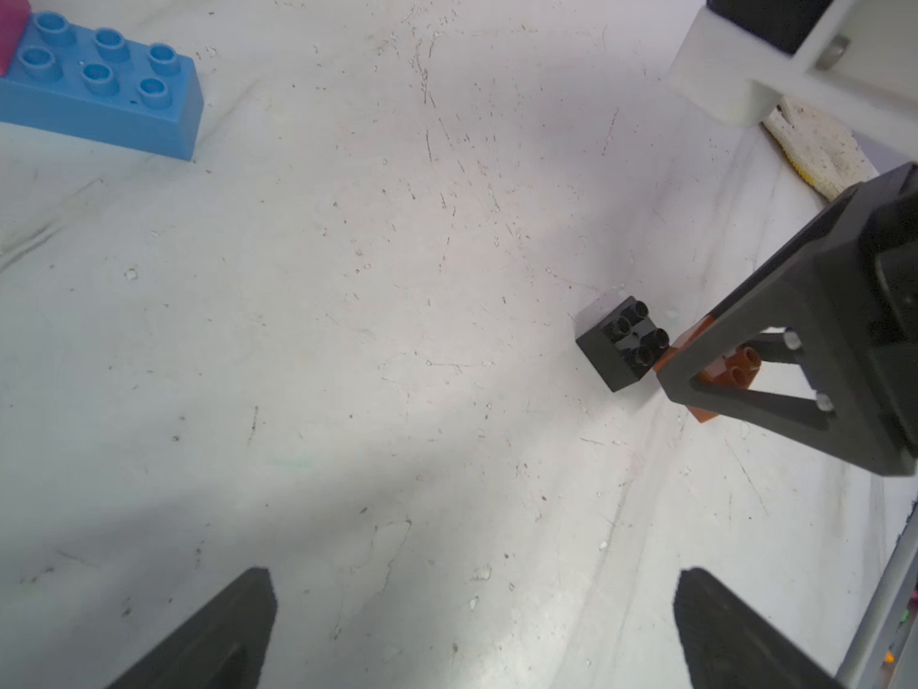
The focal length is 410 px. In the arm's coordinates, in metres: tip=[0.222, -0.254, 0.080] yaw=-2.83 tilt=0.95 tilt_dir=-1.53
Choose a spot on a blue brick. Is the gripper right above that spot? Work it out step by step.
Blue brick: at (90, 84)
Spot straight below the gripper: (420, 580)
Gap right in the image ≈ -0.130 m
Gap up in the image ≈ 0.145 m
Image right, in the arm's axes = (cos(yaw), sin(yaw)) = (cos(-2.83), sin(-2.83)) = (-0.952, -0.307)
Image up, in the arm's axes = (-sin(yaw), cos(yaw)) = (0.307, -0.952)
Move = gap right × image right + gap up × image up = -0.130 × (-0.952, -0.307) + 0.145 × (0.307, -0.952) = (0.168, -0.098) m
New position = tip + move = (0.222, -0.254) + (0.168, -0.098) = (0.390, -0.352) m
Distance to move = √(0.168² + (-0.098)²) = 0.194 m
Lined up (within 0.02 m)? 0.194 ≥ 0.02, so no
